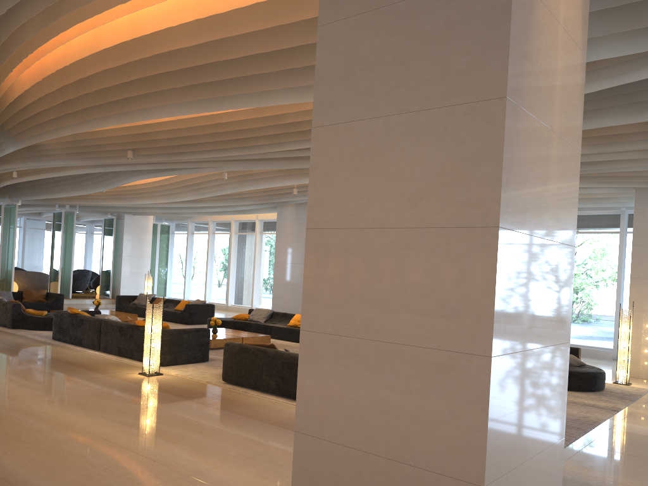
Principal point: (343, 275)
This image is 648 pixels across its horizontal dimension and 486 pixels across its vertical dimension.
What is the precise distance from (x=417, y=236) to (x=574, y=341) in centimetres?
1223

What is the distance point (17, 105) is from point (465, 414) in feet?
28.7

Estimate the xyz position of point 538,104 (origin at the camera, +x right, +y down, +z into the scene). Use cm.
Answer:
(106, -93, 303)

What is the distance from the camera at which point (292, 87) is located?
20.7 ft

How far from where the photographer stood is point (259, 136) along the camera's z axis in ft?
29.0

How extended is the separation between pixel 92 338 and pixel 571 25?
9.27 meters

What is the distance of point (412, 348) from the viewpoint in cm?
296

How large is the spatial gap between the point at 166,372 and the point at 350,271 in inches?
238

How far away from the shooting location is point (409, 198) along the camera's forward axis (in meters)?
3.01

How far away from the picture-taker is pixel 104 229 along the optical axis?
73.6 feet

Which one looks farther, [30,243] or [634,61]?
[30,243]

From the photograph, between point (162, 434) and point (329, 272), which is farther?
point (162, 434)

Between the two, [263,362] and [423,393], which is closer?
[423,393]

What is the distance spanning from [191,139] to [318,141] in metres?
6.60

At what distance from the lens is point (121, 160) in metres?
10.5

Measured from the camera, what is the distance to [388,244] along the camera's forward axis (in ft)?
10.1

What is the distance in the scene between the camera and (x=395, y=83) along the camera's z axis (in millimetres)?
3090

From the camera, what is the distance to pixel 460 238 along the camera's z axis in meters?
2.81

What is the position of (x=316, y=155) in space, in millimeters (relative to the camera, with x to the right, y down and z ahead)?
(-167, -735, 3434)

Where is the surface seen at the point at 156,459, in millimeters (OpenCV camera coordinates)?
(-1537, 1517, 4618)

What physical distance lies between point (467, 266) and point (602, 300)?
1208cm

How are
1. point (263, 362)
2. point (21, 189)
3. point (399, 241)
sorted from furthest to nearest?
point (21, 189) → point (263, 362) → point (399, 241)

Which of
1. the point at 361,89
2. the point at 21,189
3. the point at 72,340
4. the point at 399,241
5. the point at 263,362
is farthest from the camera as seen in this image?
the point at 21,189
